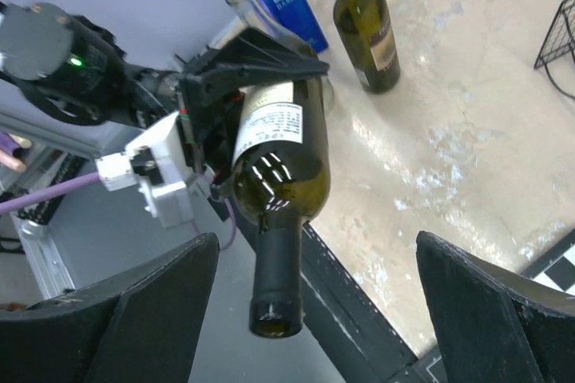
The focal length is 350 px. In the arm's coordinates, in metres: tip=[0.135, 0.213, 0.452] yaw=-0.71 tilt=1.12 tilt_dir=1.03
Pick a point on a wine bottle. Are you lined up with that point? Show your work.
Wine bottle: at (282, 169)
Spot straight below the gripper: (407, 285)
Gap right in the image ≈ -0.045 m
Gap up in the image ≈ 0.067 m
Image right, in the arm's axes = (cos(yaw), sin(yaw)) = (cos(-0.71), sin(-0.71)) = (0.758, -0.652)
Image up, in the arm's axes = (-sin(yaw), cos(yaw)) = (0.652, 0.758)
Move = gap right × image right + gap up × image up = -0.045 × (0.758, -0.652) + 0.067 × (0.652, 0.758) = (0.010, 0.080) m
New position = tip + move = (0.135, 0.213) + (0.010, 0.080) = (0.145, 0.293) m
Length of the move = √(0.010² + 0.080²) = 0.081 m
Lined up (within 0.02 m)? 0.081 ≥ 0.02, so no
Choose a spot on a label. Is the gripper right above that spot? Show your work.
Label: at (272, 124)
Spot straight below the gripper: (407, 285)
Gap right in the image ≈ -0.054 m
Gap up in the image ≈ 0.104 m
Image right, in the arm's axes = (cos(yaw), sin(yaw)) = (cos(-0.71), sin(-0.71)) = (0.758, -0.652)
Image up, in the arm's axes = (-sin(yaw), cos(yaw)) = (0.652, 0.758)
Move = gap right × image right + gap up × image up = -0.054 × (0.758, -0.652) + 0.104 × (0.652, 0.758) = (0.027, 0.114) m
New position = tip + move = (0.135, 0.213) + (0.027, 0.114) = (0.162, 0.327) m
Length of the move = √(0.027² + 0.114²) = 0.117 m
Lined up (within 0.02 m)? 0.117 ≥ 0.02, so no
